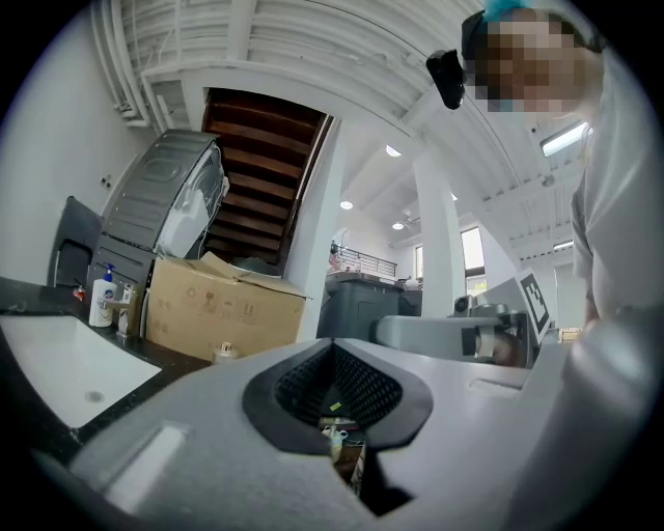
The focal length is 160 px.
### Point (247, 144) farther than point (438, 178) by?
23 cm

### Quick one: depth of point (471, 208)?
189 cm

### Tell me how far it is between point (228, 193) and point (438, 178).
241 cm

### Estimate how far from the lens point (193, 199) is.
78 cm

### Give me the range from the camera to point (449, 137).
124 cm

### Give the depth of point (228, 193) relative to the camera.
177 cm

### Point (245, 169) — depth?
159 cm

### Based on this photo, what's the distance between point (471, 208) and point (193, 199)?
330 cm

